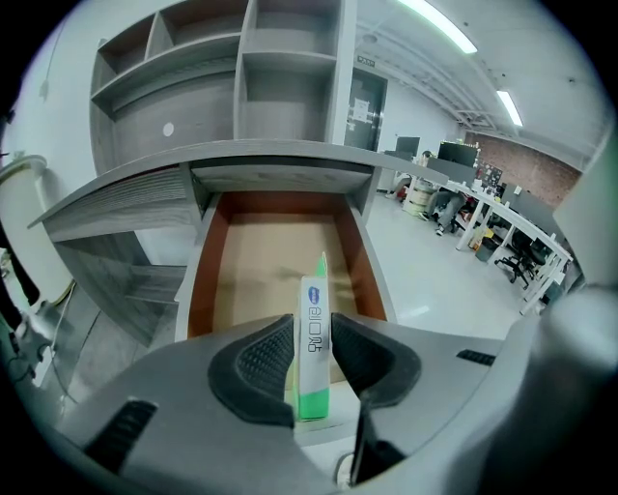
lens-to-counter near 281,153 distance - 9.9cm
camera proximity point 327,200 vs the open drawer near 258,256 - the open drawer near 258,256
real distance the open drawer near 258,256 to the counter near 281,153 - 13.9cm
